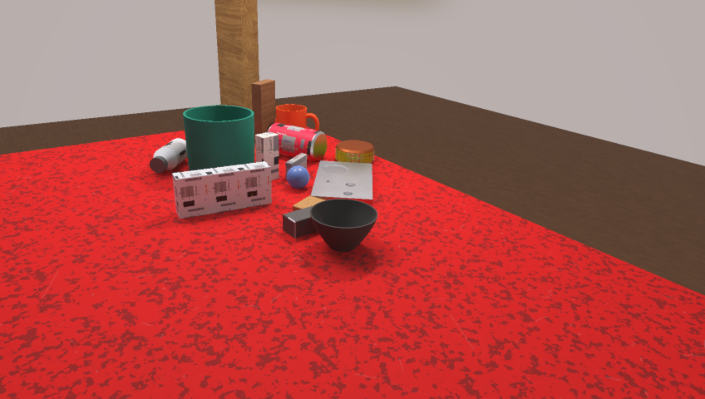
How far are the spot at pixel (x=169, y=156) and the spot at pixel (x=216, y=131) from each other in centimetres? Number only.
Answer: 13
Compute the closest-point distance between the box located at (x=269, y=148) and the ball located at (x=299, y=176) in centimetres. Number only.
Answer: 4
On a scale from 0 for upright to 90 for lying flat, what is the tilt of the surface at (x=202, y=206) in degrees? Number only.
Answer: 0
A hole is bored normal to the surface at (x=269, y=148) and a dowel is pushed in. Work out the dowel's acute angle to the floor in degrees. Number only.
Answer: 0
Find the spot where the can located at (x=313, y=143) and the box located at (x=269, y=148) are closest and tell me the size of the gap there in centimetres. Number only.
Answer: 9
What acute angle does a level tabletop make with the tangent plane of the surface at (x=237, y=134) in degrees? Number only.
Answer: 90
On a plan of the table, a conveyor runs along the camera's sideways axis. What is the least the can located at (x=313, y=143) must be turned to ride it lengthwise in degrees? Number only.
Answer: 28
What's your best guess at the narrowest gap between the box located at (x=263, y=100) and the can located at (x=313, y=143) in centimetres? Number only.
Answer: 5
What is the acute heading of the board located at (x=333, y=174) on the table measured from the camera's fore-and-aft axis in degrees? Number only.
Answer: 0
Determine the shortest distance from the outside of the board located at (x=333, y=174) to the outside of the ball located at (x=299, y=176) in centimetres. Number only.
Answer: 1
